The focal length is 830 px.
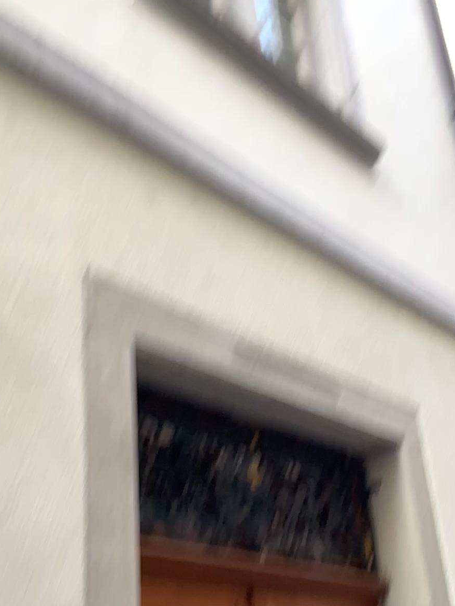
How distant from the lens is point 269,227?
364cm

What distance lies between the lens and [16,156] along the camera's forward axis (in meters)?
2.66

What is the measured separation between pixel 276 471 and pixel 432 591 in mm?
873

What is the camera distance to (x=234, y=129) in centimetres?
375

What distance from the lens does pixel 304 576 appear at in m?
3.19

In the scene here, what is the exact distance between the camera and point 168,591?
2.75 metres

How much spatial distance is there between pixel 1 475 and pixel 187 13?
244 cm

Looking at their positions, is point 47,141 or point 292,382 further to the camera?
point 292,382

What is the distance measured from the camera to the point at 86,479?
234 centimetres

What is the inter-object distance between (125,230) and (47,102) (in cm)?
49

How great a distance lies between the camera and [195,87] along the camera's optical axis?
12.0 ft

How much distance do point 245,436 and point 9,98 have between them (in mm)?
1528

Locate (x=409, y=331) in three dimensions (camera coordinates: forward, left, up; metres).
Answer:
(4.32, -0.95, -0.15)

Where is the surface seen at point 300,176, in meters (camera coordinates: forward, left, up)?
(4.04, -0.35, 0.60)

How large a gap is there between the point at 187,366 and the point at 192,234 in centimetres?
55

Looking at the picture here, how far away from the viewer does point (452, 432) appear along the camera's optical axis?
14.0 feet

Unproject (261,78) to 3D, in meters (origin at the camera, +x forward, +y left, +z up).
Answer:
(4.21, -0.17, 1.10)

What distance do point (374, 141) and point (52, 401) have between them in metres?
3.08

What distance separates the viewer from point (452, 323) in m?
4.71
